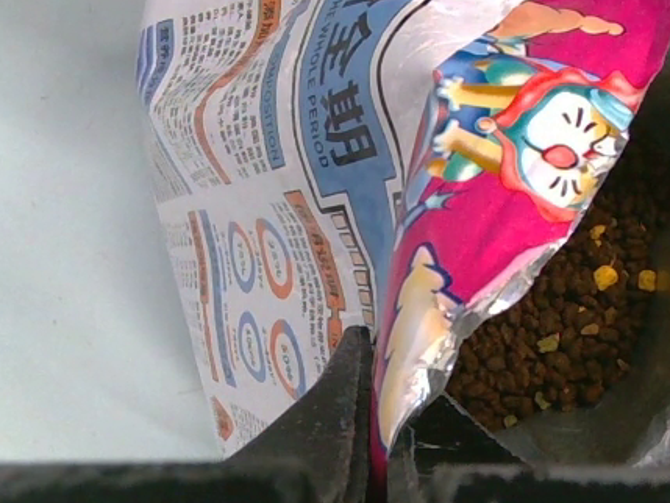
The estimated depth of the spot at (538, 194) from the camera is 9.6 cm.
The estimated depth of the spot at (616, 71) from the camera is 10.6 cm.
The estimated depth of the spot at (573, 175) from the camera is 9.8 cm.
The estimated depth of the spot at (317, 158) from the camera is 15.7 cm.
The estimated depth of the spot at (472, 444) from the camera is 8.1 cm.
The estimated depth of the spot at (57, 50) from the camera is 47.5 cm.
